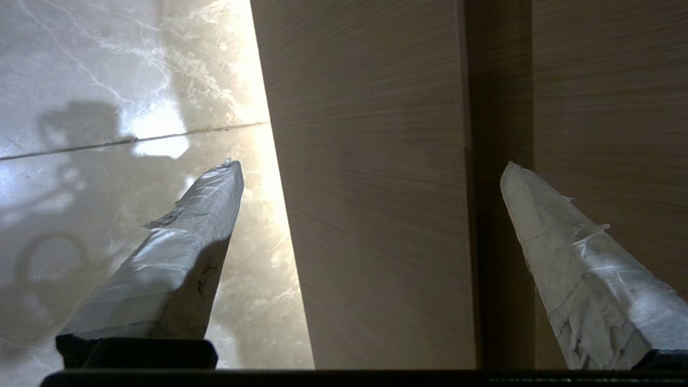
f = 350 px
- What's the straight distance from the spot at (102, 103) over to the spot at (84, 209), in cm?
= 15.1
- Which is closer: the spot at (319, 86), the spot at (551, 34)?
= spot at (551, 34)
- Which sits in front relative to the camera, the spot at (84, 209) or the spot at (323, 203)?
= spot at (323, 203)
